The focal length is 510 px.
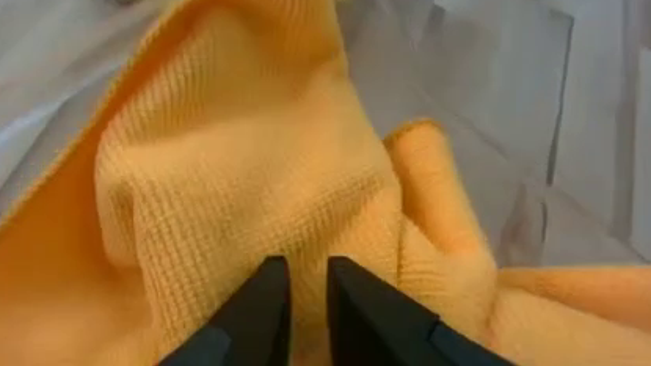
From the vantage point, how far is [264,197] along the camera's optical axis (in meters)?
0.12

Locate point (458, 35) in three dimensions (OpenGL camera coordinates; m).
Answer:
(0.076, 0.086, -0.308)

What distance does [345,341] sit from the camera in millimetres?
91

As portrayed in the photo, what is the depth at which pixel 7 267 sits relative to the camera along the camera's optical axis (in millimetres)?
120

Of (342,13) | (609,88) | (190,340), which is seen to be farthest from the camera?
(609,88)

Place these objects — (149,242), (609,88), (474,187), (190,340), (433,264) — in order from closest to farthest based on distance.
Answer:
(190,340) → (149,242) → (433,264) → (474,187) → (609,88)

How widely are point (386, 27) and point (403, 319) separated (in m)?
0.24

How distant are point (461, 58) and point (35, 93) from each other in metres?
0.23

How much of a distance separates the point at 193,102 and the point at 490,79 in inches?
8.57

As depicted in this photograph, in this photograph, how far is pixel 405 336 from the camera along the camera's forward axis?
7.2 cm

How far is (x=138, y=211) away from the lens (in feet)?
0.35

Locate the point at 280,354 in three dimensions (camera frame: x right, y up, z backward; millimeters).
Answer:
(-7, -25, -74)

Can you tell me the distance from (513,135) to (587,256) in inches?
2.73

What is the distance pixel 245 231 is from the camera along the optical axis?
11.0 cm

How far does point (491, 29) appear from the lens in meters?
0.32

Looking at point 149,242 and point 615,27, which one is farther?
point 615,27

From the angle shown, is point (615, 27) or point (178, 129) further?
point (615, 27)

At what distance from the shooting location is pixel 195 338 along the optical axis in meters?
0.07

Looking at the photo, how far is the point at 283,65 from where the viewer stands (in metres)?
0.14

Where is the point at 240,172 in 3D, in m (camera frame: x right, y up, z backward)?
(-0.020, 0.002, -0.116)

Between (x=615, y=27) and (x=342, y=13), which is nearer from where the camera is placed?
(x=342, y=13)

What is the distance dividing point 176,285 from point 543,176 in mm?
222

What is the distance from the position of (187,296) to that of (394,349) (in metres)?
0.05
